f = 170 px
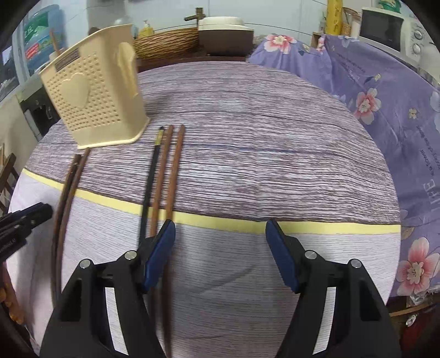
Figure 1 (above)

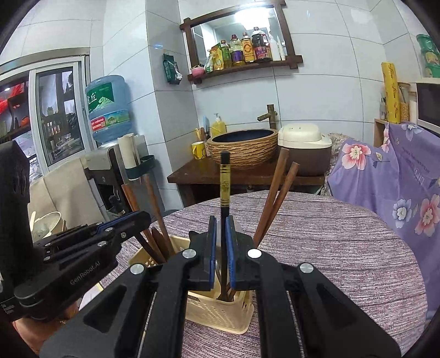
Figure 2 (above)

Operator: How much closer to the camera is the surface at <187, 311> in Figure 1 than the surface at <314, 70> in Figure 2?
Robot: 687 mm.
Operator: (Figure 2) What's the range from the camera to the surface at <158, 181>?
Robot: 1051 mm.
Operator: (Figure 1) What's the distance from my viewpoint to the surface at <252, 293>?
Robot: 95 mm.
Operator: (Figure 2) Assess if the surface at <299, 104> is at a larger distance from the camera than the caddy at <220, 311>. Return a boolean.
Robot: True
